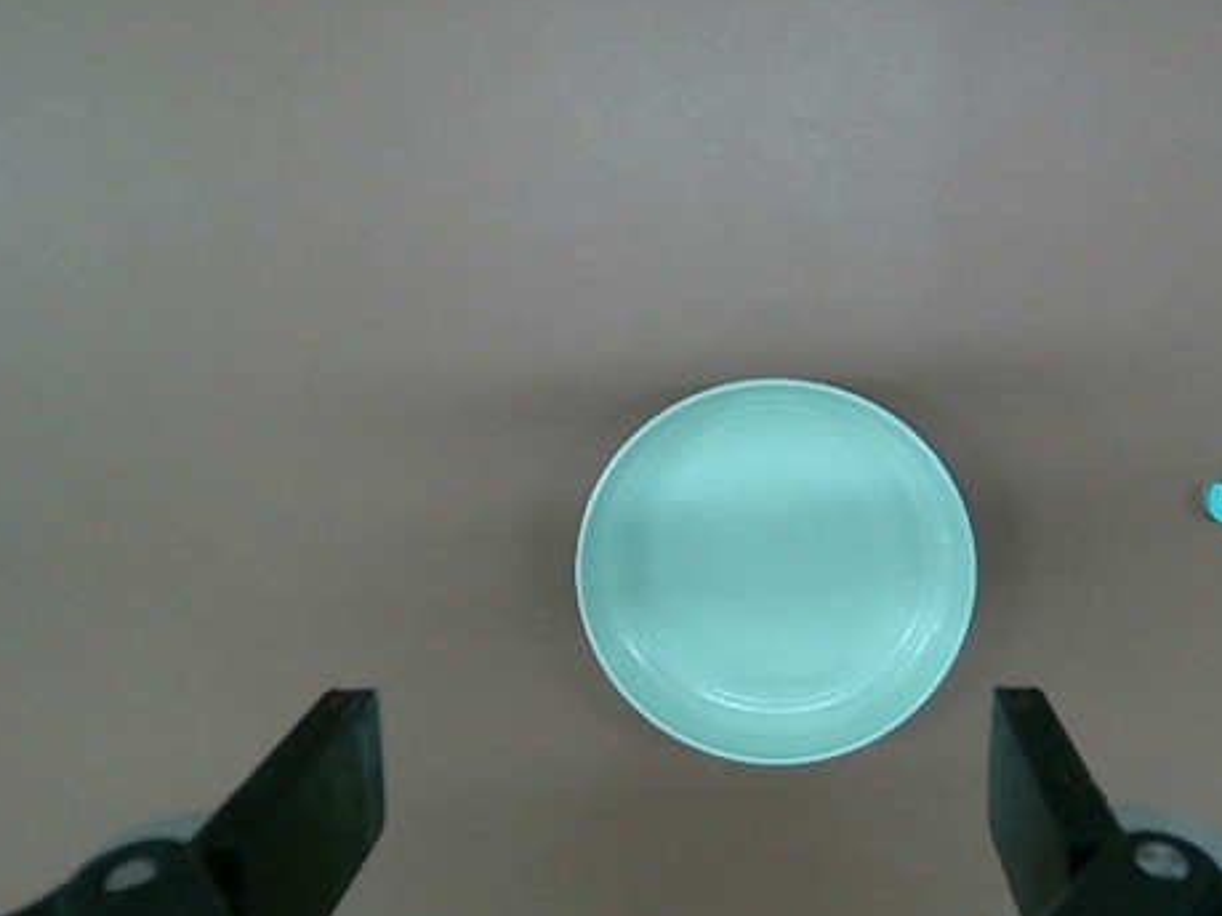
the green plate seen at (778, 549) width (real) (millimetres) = 195
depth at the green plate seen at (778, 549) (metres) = 0.526
